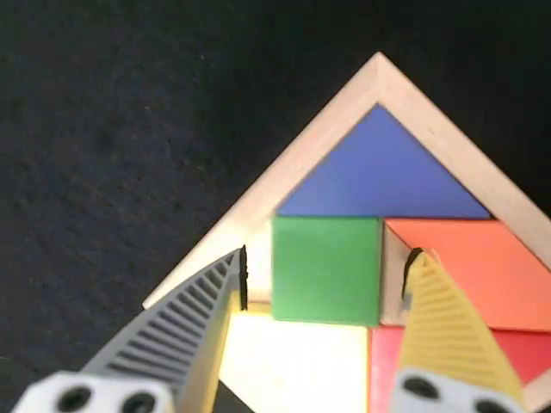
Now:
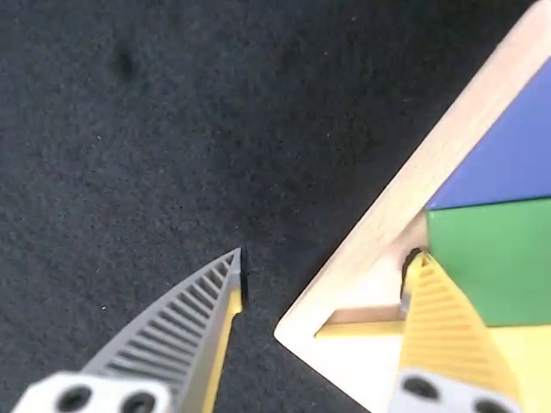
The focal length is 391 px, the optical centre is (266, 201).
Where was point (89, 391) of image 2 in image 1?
on the gripper
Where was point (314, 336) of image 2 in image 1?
hidden
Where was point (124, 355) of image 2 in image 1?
on the gripper
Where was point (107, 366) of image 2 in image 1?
on the gripper
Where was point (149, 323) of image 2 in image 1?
on the gripper
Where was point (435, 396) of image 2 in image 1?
on the gripper
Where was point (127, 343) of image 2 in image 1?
on the gripper
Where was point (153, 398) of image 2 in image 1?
on the gripper
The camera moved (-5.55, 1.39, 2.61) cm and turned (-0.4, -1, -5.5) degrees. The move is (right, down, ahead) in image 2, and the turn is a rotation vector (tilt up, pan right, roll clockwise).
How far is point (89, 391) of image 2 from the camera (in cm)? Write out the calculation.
Same point in image 1: it moves with the camera, so can't triangulate
Estimated depth ~ 7.2 cm
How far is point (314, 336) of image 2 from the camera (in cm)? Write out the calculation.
Same point in image 1: hidden, so can't triangulate
Estimated depth ~ 13.2 cm
